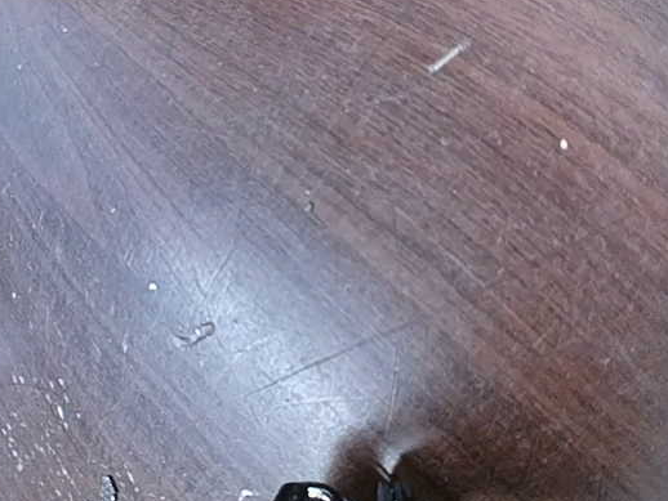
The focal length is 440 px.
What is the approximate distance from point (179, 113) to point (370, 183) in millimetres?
64

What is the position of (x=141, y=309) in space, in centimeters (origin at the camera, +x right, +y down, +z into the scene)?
(-6.0, 1.8, 12.6)

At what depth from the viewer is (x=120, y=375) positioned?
13.2 cm

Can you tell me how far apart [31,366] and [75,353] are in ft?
0.154

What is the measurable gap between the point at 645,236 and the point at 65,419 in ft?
0.679

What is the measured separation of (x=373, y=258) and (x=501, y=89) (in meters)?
0.045

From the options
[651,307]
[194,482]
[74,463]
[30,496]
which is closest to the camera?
[651,307]

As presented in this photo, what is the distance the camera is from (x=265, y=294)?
0.106m

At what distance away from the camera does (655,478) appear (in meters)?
0.066

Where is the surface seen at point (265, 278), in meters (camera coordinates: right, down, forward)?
(-0.017, 0.007, 0.106)

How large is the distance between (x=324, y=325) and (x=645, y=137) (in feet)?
0.265

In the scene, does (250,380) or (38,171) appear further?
(38,171)

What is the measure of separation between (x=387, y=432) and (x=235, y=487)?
5.3cm

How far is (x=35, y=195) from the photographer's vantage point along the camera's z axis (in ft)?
0.520

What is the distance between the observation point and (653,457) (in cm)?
6.7

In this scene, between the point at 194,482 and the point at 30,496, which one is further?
the point at 30,496

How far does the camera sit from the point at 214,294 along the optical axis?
11.3 centimetres

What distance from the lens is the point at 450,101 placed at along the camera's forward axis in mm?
86

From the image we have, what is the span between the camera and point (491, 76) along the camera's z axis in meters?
0.082

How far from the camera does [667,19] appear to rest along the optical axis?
2.55 inches

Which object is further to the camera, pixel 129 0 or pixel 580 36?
pixel 129 0

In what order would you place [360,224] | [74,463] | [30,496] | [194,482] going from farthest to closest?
[30,496] → [74,463] → [194,482] → [360,224]

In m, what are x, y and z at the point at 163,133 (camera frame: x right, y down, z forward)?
(-0.051, -0.036, 0.122)
